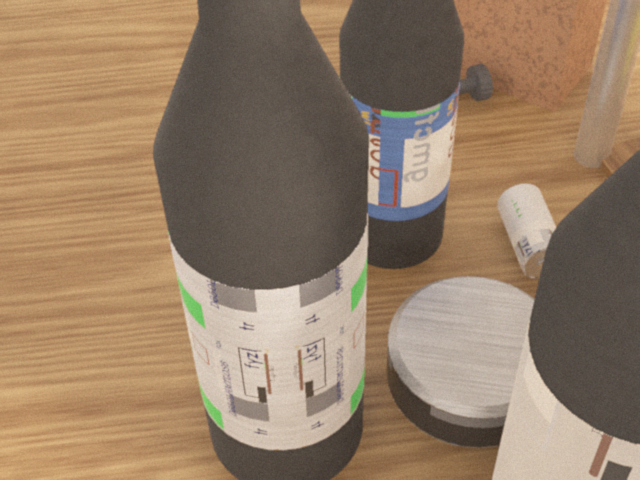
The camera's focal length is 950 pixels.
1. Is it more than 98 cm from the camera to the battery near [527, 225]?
Nope.
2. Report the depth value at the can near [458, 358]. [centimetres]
45.1 cm.
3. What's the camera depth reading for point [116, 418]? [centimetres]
47.3 cm.
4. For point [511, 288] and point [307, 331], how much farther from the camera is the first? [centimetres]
12.4 cm.
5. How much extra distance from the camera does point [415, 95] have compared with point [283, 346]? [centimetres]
8.5 cm.
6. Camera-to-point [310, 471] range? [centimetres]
43.3 cm.
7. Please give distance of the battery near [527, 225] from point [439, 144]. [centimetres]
8.2 cm.
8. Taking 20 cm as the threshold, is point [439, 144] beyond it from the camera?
Yep.
